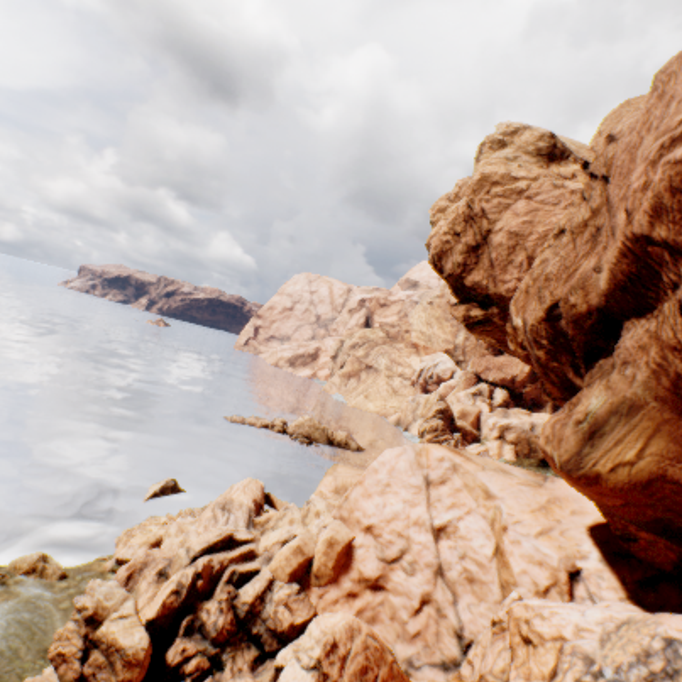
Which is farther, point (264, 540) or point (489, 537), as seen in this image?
point (264, 540)

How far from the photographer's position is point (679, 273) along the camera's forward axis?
11.5 metres

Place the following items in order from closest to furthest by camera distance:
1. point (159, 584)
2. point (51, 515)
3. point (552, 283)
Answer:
point (552, 283) → point (159, 584) → point (51, 515)

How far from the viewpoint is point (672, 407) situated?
495 inches

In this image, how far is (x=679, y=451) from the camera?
1265cm

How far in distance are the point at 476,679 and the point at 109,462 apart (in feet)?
106

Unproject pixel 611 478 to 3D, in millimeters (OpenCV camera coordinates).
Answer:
(6433, 3205, 14149)

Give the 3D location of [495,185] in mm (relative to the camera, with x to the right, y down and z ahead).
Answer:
(13941, -14504, 50098)

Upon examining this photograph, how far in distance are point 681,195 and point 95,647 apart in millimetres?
21315

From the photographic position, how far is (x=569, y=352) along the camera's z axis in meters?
17.8

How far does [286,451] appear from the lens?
59550 millimetres

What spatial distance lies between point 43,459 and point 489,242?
1599 inches

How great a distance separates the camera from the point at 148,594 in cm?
2248

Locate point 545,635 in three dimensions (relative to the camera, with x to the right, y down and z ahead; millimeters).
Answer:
(5158, 7468, 15363)

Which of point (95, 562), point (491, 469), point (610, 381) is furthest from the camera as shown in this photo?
point (95, 562)

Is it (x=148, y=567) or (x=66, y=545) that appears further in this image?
(x=66, y=545)

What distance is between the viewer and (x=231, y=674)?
2025 centimetres

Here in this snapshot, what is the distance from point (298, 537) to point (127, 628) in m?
7.11

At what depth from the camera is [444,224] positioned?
5561cm

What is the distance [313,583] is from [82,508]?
18167 millimetres

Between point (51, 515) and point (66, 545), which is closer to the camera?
point (66, 545)

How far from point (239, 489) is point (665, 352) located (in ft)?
66.4

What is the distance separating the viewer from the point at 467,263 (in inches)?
2043
